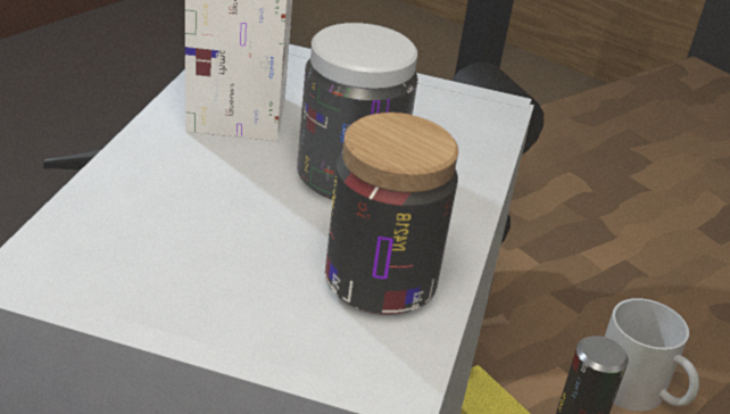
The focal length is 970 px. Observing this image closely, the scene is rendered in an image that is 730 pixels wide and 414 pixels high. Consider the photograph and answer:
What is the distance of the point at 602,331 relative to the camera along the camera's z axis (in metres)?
1.227

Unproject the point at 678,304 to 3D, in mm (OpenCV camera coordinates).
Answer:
(414, 128, 1290)

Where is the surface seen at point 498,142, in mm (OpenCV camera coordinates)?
(103, -50, 753)

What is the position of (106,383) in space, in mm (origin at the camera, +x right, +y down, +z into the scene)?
(-147, 100, 550)

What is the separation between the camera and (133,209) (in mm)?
630

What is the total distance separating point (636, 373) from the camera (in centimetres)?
108.8

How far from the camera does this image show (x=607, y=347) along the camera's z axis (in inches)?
39.35

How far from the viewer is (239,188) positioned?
664mm

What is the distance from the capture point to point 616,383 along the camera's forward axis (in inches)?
38.99

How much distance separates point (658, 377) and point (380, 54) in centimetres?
63.5

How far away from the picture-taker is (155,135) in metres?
0.707

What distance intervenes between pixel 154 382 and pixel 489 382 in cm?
61.2

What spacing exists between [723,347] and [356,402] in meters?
0.852

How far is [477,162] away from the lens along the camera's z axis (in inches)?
28.59

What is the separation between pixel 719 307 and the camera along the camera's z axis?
1294 millimetres

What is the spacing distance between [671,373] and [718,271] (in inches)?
12.41
